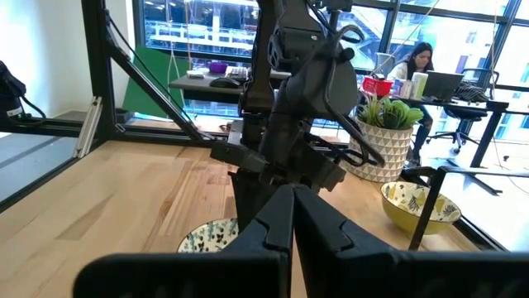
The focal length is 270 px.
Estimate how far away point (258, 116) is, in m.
0.68
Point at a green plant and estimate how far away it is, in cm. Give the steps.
Position in the image: (386, 114)
Edges: (387, 128), (394, 100)
Size in the image = sqrt((394 - 387)^2 + (128 - 100)^2) = 29 px
True size ≈ 6.6 cm
Distance from the camera = focal length * true size / size in the image = 270 * 6.6 / 29 = 61.4 cm
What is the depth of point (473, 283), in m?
0.04
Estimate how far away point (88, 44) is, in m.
0.58
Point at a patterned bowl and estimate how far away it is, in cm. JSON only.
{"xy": [405, 194], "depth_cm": 49.2}
